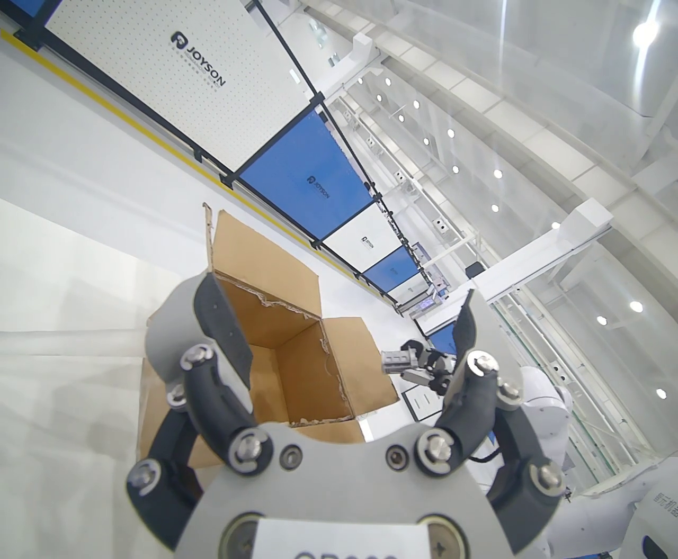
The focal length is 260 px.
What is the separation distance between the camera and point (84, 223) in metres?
1.069

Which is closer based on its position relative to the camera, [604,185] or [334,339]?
[334,339]

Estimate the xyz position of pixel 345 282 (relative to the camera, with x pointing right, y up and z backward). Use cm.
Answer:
(3.3, -4.0, -370.3)

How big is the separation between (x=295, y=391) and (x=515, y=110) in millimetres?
5641

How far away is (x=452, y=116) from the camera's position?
5.234 metres

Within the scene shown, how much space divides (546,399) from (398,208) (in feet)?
20.172

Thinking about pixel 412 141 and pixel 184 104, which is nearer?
pixel 184 104

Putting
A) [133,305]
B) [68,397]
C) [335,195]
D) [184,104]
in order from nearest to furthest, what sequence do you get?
[68,397] < [133,305] < [184,104] < [335,195]

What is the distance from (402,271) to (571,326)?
13.020 ft

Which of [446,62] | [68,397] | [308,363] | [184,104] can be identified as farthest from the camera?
[446,62]

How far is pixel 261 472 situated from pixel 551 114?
547.7 centimetres

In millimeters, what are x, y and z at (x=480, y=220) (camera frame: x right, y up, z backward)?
(3216, 1405, -5878)

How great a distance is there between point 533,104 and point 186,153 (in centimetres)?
501.4

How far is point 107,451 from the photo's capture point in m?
0.284

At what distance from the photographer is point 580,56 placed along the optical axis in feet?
9.038

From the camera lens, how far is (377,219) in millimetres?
3483

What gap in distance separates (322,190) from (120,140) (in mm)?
1762

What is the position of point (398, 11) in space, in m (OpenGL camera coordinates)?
(1.083, 5.368, -4.677)

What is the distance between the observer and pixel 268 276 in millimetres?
494

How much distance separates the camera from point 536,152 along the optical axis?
12.600 feet

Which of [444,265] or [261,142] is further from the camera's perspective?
[444,265]

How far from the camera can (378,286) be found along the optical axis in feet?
15.609

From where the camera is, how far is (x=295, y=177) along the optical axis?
8.478 feet
